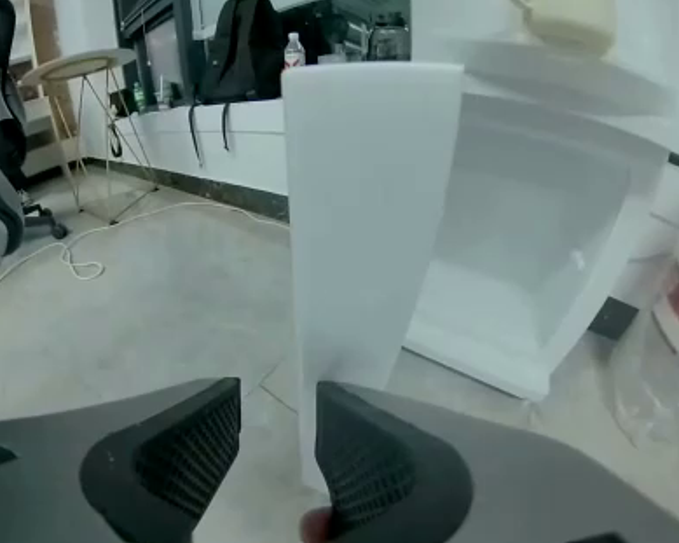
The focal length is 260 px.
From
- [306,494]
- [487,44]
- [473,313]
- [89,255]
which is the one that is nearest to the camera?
[487,44]

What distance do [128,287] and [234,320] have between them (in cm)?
32.5

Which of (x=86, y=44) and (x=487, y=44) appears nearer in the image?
(x=487, y=44)

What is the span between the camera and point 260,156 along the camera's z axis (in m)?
0.755

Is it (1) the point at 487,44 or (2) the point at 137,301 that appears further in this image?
(2) the point at 137,301

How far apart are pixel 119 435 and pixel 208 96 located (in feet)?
3.751

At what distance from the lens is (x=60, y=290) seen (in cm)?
48.1

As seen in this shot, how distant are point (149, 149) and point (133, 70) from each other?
1046 millimetres

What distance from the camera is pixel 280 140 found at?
69.4 centimetres

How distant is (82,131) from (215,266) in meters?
2.756

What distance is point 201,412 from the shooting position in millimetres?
74

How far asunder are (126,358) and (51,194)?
77.43 inches

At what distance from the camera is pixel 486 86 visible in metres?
0.217

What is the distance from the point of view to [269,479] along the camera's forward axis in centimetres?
28.1

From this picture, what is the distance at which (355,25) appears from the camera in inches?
30.16

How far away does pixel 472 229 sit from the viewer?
0.341 meters

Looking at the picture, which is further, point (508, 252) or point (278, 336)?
point (278, 336)

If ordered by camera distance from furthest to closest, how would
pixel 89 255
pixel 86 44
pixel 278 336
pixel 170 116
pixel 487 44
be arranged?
pixel 86 44, pixel 170 116, pixel 89 255, pixel 278 336, pixel 487 44

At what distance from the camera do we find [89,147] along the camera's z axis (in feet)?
5.453

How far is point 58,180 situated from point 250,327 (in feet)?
8.800

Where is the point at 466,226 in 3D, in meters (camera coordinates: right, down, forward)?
(0.167, -0.056, 0.339)

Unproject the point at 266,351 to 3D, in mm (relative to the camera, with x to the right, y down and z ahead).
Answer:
(-124, 143, 444)

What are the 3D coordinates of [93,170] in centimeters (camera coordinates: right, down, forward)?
(-220.3, -92.2, 164.8)
